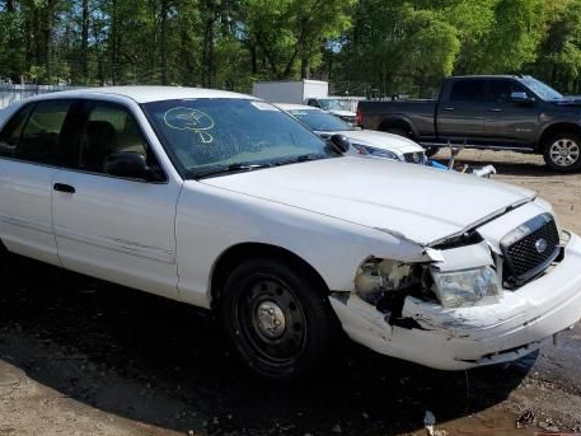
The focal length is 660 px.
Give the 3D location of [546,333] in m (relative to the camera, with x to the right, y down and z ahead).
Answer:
(1.31, 0.60, 3.44)

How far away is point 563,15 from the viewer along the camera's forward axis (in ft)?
212

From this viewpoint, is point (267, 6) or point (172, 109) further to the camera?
point (267, 6)

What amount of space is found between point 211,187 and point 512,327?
1.79 m

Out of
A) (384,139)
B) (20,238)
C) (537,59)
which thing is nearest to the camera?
(20,238)

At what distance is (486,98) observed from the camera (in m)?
14.9

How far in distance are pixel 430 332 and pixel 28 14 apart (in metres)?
36.1

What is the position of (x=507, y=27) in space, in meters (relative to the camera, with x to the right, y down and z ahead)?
(16.99, -14.94, 53.06)

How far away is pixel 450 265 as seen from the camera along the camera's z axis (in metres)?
3.17

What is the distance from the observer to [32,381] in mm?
3768

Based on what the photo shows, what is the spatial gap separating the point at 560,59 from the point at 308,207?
66.6 m

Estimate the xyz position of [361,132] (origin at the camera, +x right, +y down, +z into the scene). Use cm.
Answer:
(120, -144, 1126)

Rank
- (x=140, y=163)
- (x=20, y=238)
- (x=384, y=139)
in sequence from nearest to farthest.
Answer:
(x=140, y=163) < (x=20, y=238) < (x=384, y=139)

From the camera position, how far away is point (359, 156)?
199 inches

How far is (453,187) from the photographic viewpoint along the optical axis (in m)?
4.03

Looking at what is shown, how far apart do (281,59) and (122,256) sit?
149 feet

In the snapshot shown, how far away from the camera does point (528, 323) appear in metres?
3.31

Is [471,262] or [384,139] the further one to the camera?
[384,139]

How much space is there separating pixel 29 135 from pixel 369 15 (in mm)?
55031

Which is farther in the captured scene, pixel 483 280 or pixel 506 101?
pixel 506 101

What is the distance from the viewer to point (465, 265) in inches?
126

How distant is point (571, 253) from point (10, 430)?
3.32 meters

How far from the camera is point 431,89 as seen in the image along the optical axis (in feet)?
179
